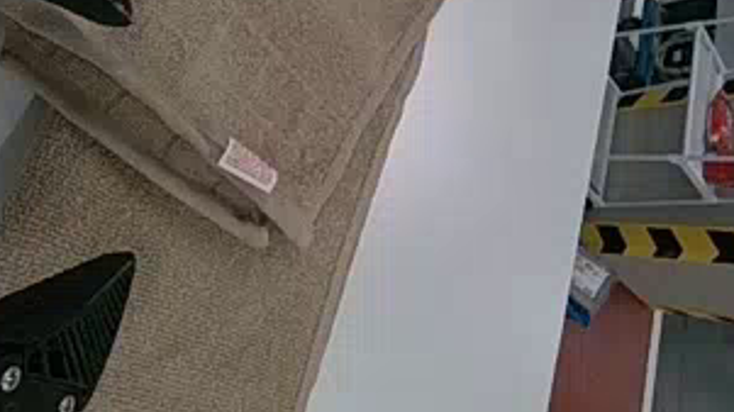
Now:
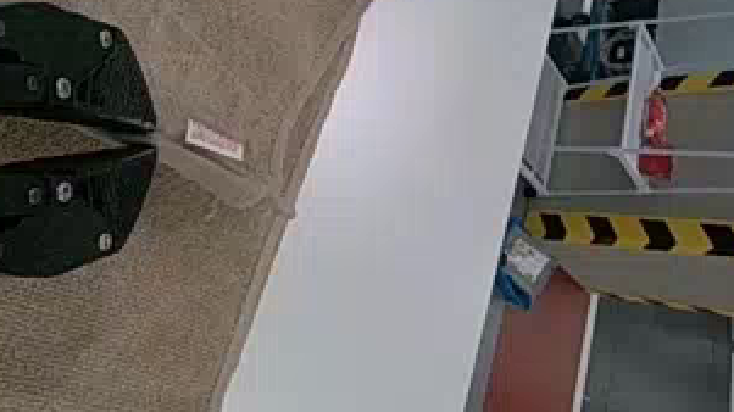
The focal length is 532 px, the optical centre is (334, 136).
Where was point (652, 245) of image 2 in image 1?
[722, 258]
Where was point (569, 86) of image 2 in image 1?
[622, 93]
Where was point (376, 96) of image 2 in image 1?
[444, 102]
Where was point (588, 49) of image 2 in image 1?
[642, 54]
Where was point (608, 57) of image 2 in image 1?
[663, 61]
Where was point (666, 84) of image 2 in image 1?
[730, 87]
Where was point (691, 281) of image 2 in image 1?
out of view
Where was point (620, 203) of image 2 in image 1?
[684, 214]
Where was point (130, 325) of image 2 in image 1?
[214, 337]
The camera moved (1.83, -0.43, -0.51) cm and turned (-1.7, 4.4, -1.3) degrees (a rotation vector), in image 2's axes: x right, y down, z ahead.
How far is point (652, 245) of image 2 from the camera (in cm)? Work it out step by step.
Match in image 1: (722, 258)
Lens distortion: small
Without the rotation = (722, 258) rotated by (1.7, -4.4, 1.3) degrees = (658, 244)
Shift in x = 658 - 652 = 6 px, too small to triangulate
Depth by eye: about 189.5 cm
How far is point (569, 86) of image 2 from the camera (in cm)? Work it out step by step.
Match in image 1: (622, 93)
Lens distortion: small
Without the rotation = (622, 93) rotated by (1.7, -4.4, 1.3) degrees = (573, 85)
Shift in x = 573 - 569 = 4 px, too small to triangulate
Depth by eye: about 238.0 cm
